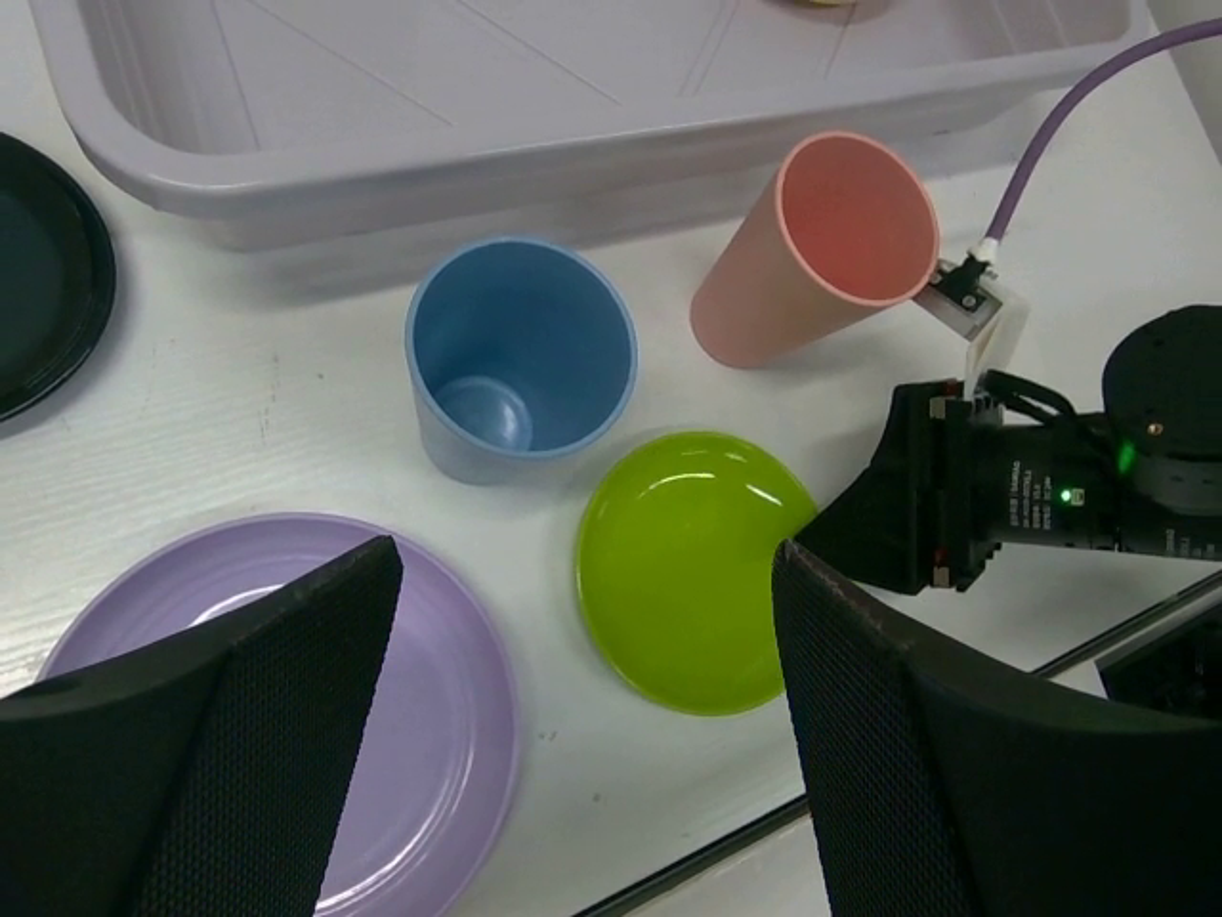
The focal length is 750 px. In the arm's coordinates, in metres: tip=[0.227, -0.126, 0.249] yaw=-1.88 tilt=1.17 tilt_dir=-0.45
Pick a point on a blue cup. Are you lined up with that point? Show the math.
Blue cup: pixel (520, 333)
Spot straight below the gripper: (450, 617)
Gap right in the picture ≈ 0.020 m
Gap up in the picture ≈ 0.129 m
Picture right, in the arm's axes = (cos(yaw), sin(yaw)) = (cos(-1.88), sin(-1.88)) = (-0.304, -0.953)
Picture up, in the arm's axes = (-sin(yaw), cos(yaw)) = (0.953, -0.304)
Move = gap right × picture right + gap up × picture up = 0.020 × (-0.304, -0.953) + 0.129 × (0.953, -0.304) = (0.117, -0.058) m
Target = tip + move = (0.227, -0.126) + (0.117, -0.058) = (0.344, -0.184) m
Length of the move = √(0.117² + (-0.058)²) = 0.131 m
Lined up (within 0.02 m)? 0.131 ≥ 0.02, so no
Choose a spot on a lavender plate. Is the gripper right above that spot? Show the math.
Lavender plate: pixel (434, 778)
Spot straight below the gripper: (450, 617)
Gap right in the picture ≈ -0.002 m
Gap up in the picture ≈ -0.074 m
Picture right, in the arm's axes = (cos(yaw), sin(yaw)) = (cos(-1.88), sin(-1.88)) = (-0.304, -0.953)
Picture up, in the arm's axes = (-sin(yaw), cos(yaw)) = (0.953, -0.304)
Move = gap right × picture right + gap up × picture up = -0.002 × (-0.304, -0.953) + (-0.074) × (0.953, -0.304) = (-0.070, 0.024) m
Target = tip + move = (0.227, -0.126) + (-0.070, 0.024) = (0.157, -0.102) m
Length of the move = √((-0.070)² + 0.024²) = 0.074 m
Lined up (within 0.02 m)? 0.074 ≥ 0.02, so no
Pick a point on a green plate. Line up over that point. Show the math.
Green plate: pixel (684, 524)
Spot straight below the gripper: (450, 617)
Gap right in the picture ≈ 0.126 m
Gap up in the picture ≈ 0.054 m
Picture right, in the arm's axes = (cos(yaw), sin(yaw)) = (cos(-1.88), sin(-1.88)) = (-0.304, -0.953)
Picture up, in the arm's axes = (-sin(yaw), cos(yaw)) = (0.953, -0.304)
Move = gap right × picture right + gap up × picture up = 0.126 × (-0.304, -0.953) + 0.054 × (0.953, -0.304) = (0.013, -0.136) m
Target = tip + move = (0.227, -0.126) + (0.013, -0.136) = (0.240, -0.262) m
Length of the move = √(0.013² + (-0.136)²) = 0.137 m
Lined up to begin with (within 0.02 m)? 0.137 ≥ 0.02, so no
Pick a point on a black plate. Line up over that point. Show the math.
Black plate: pixel (58, 253)
Spot straight below the gripper: (450, 617)
Gap right in the picture ≈ -0.188 m
Gap up in the picture ≈ 0.159 m
Picture right, in the arm's axes = (cos(yaw), sin(yaw)) = (cos(-1.88), sin(-1.88)) = (-0.304, -0.953)
Picture up, in the arm's axes = (-sin(yaw), cos(yaw)) = (0.953, -0.304)
Move = gap right × picture right + gap up × picture up = -0.188 × (-0.304, -0.953) + 0.159 × (0.953, -0.304) = (0.209, 0.131) m
Target = tip + move = (0.227, -0.126) + (0.209, 0.131) = (0.436, 0.005) m
Length of the move = √(0.209² + 0.131²) = 0.247 m
Lined up to begin with (within 0.02 m)? 0.247 ≥ 0.02, so no
